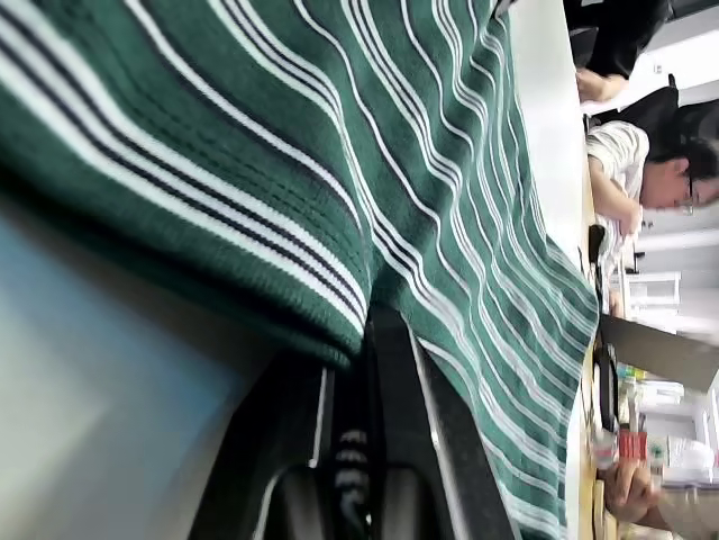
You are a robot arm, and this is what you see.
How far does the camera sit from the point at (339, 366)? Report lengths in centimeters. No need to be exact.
7 centimeters.
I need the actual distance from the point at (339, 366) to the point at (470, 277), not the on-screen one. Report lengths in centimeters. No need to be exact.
10 centimeters.
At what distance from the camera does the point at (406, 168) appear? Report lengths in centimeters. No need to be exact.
11 centimeters.
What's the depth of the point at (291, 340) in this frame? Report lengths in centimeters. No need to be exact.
7 centimeters.
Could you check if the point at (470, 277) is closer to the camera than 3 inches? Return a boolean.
False
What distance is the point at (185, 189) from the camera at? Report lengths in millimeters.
60 millimeters.
